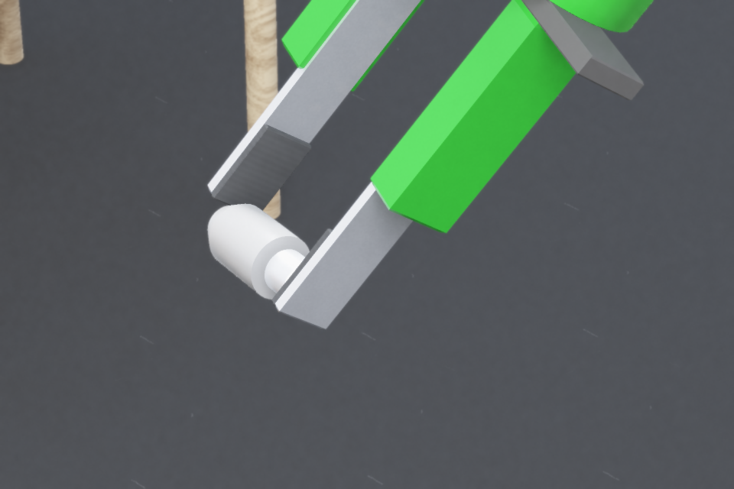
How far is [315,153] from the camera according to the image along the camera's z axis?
275.2cm

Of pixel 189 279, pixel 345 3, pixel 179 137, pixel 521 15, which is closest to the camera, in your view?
pixel 521 15

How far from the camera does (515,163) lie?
2737 mm

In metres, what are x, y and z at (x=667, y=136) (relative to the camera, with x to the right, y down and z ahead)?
(0.289, -0.104, 2.776)

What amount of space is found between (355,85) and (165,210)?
6.188 feet

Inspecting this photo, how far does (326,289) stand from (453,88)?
68mm

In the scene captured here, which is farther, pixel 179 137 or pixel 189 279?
pixel 179 137

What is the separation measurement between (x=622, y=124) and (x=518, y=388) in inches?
16.82

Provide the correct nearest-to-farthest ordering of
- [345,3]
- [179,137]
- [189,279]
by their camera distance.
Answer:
1. [345,3]
2. [189,279]
3. [179,137]

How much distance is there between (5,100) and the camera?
2828 millimetres

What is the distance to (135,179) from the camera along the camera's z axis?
2716mm

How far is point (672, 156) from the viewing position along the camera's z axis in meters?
2.748

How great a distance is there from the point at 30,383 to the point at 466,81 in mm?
1767

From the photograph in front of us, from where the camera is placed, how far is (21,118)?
2801 millimetres

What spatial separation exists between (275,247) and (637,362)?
1.732 meters

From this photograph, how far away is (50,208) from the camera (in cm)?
267.8

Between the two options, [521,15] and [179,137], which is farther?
[179,137]

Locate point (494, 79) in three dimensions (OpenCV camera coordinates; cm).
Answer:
(3.2, -4.1, 72.5)

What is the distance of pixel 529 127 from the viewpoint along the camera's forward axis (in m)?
0.740

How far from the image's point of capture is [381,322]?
2534mm

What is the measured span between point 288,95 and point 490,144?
7.5cm

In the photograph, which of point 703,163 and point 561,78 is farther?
point 703,163

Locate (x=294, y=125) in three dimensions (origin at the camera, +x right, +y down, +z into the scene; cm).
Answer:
(-2.0, -3.3, 79.7)
